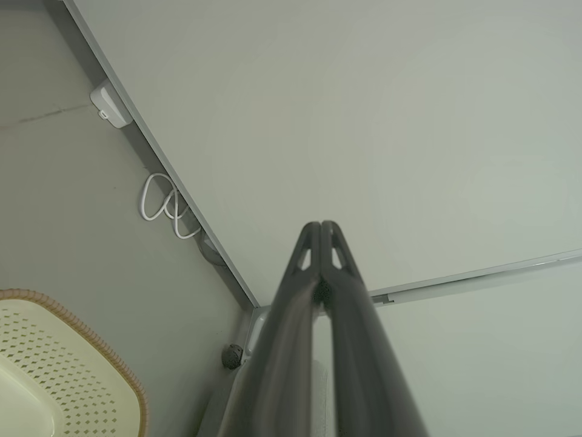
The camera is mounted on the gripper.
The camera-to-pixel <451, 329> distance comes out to 937 millimeters.
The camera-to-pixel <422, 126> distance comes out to 621 millimeters.
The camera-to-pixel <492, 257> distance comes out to 770 millimeters.
